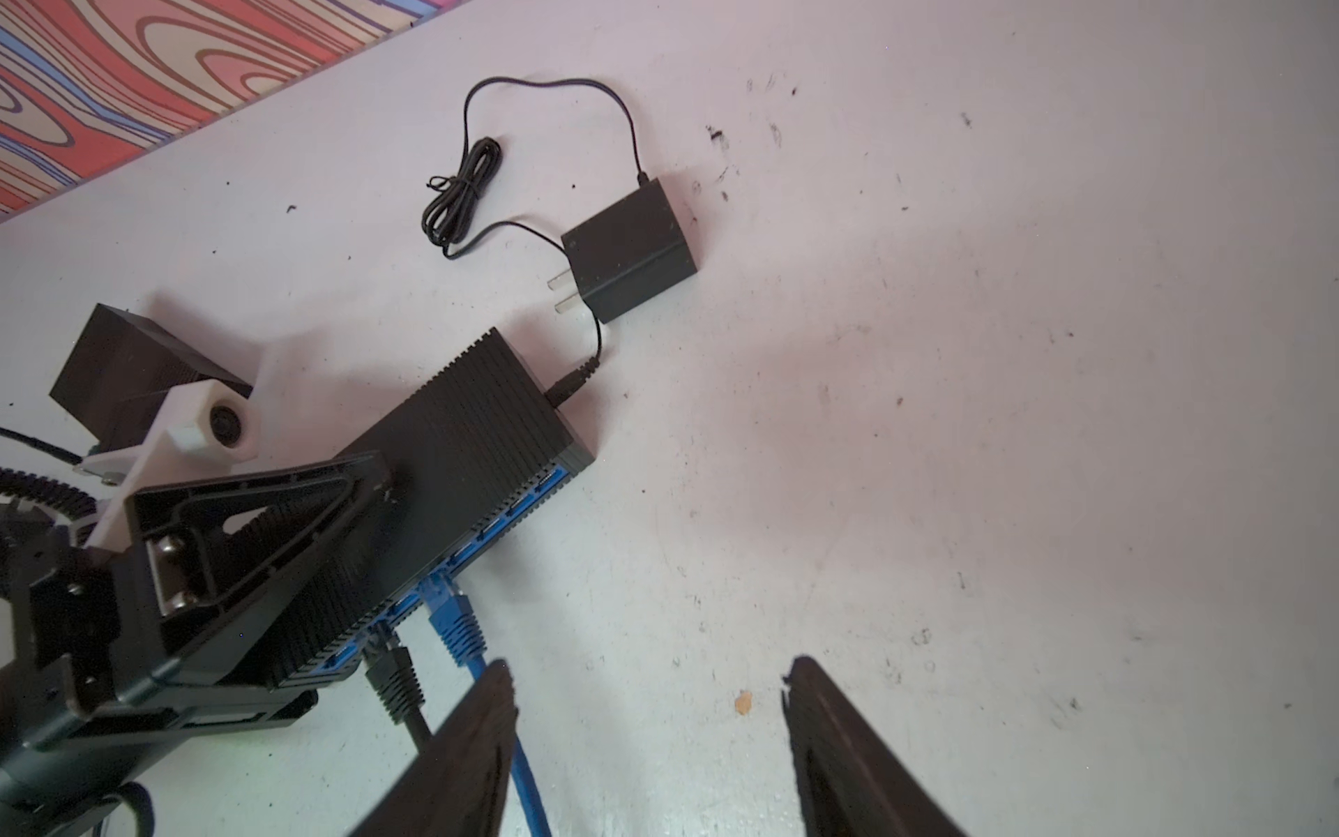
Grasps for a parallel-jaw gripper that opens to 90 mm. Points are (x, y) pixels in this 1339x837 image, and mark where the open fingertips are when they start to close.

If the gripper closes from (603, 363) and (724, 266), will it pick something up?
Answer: No

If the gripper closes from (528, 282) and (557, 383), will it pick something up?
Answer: No

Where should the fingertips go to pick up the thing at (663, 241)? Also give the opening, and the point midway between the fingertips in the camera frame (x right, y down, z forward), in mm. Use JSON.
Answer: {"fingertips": [[575, 309], [695, 223]], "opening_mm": 65, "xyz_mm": [-5, -63, 213]}

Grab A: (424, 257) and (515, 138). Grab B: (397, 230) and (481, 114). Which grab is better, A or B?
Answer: A

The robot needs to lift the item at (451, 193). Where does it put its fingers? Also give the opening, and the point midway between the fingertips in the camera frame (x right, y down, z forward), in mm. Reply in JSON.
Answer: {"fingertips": [[427, 197], [504, 206]], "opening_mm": 57, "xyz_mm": [-100, -111, 261]}

